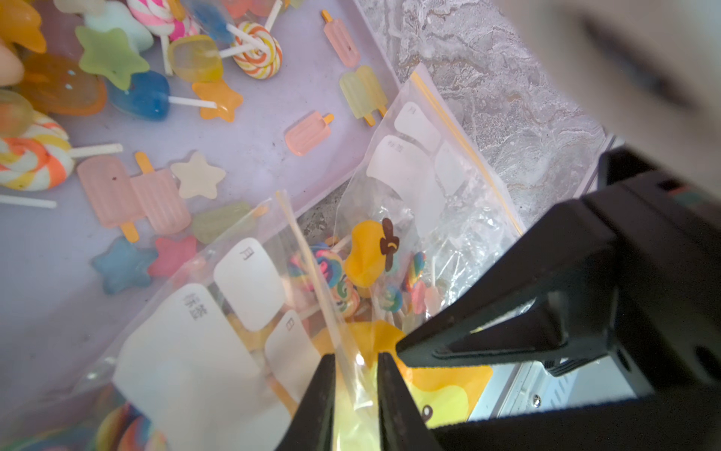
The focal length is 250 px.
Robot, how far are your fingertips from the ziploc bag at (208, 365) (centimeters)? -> 5 cm
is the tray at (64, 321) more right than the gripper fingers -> no
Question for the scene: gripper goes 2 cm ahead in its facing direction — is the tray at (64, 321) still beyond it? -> no
